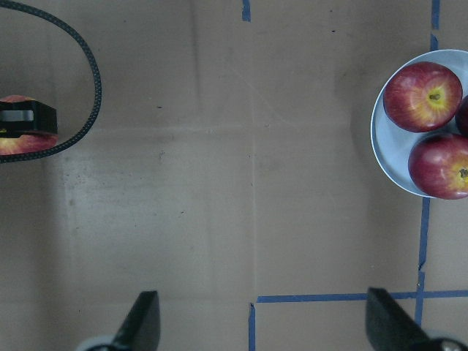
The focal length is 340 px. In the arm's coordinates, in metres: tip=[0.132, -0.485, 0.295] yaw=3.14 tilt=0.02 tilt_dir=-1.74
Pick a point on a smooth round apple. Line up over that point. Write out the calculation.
Smooth round apple: at (423, 95)
Spot straight below the gripper: (245, 201)
Gap right in the picture ≈ 0.192 m
Gap up in the picture ≈ 0.123 m
Picture right, in the arm's axes = (cos(yaw), sin(yaw)) = (cos(3.14), sin(3.14)) = (-1.000, 0.002)
Picture up, in the arm's axes = (-sin(yaw), cos(yaw)) = (-0.002, -1.000)
Move = gap right × picture right + gap up × picture up = 0.192 × (-1.000, 0.002) + 0.123 × (-0.002, -1.000) = (-0.192, -0.123) m
New position = tip + move = (0.132, -0.485) + (-0.192, -0.123) = (-0.060, -0.608) m
Length of the move = √((-0.192)² + (-0.123)²) = 0.228 m
Lined up to begin with (within 0.02 m)? 0.228 ≥ 0.02, so no
